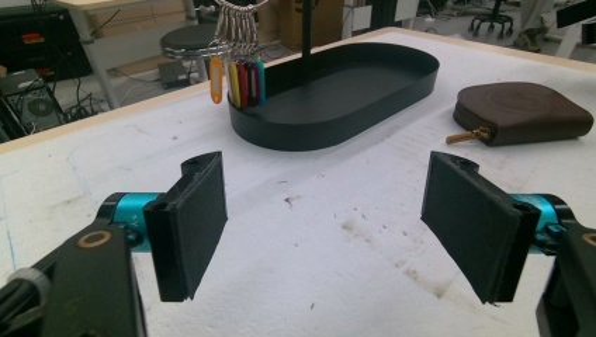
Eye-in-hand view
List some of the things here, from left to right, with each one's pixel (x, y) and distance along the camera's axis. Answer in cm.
black round stool: [189, 42]; 103.5 cm
colorful key tag: [215, 65]; 32.6 cm
colorful key tag: [232, 66]; 32.6 cm
colorful key tag: [242, 72]; 33.0 cm
colorful key tag: [253, 72]; 33.3 cm
colorful key tag: [262, 70]; 33.9 cm
black oval tray: [325, 98]; 38.2 cm
cardboard box: [326, 14]; 238.5 cm
office chair: [495, 17]; 271.0 cm
brown leather pouch: [498, 114]; 28.9 cm

